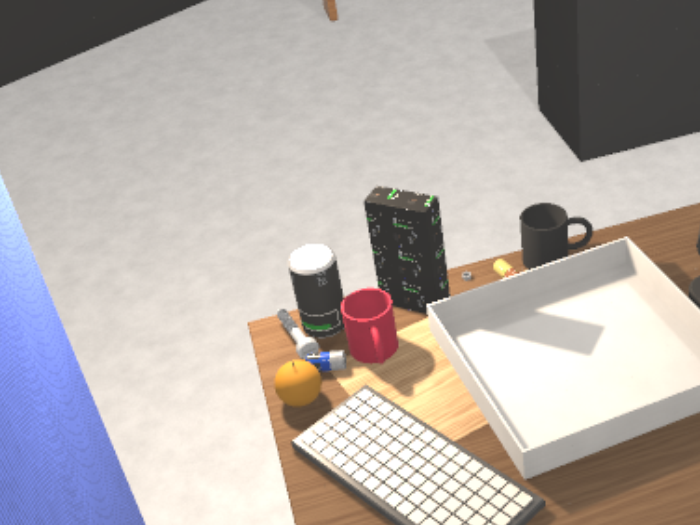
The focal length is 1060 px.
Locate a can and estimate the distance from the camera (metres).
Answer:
[317, 289], 1.444 metres

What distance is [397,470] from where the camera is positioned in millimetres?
1267

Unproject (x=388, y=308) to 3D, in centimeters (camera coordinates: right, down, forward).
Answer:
(5.1, 6.1, 141.1)

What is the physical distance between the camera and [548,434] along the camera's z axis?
4.230ft

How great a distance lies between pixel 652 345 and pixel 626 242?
182 millimetres

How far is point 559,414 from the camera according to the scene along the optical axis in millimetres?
1313

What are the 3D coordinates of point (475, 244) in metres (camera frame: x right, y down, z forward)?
(0.333, -0.046, 2.791)

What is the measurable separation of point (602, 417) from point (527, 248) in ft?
1.039

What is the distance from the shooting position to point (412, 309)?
1.516 m

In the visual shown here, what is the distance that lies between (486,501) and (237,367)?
1407 mm

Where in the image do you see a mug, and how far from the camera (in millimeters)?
[369,334], 1411 millimeters

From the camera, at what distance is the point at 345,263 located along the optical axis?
281.3 centimetres

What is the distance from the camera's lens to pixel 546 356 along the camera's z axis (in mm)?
1397

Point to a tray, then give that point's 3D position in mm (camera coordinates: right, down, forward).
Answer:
[585, 354], at (311, 122, 1389)

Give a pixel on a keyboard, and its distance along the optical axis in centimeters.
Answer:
(419,479), 124.8 centimeters

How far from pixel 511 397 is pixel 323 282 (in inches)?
11.69

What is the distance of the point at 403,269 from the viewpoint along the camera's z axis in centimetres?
147.4

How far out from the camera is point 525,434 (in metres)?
1.295
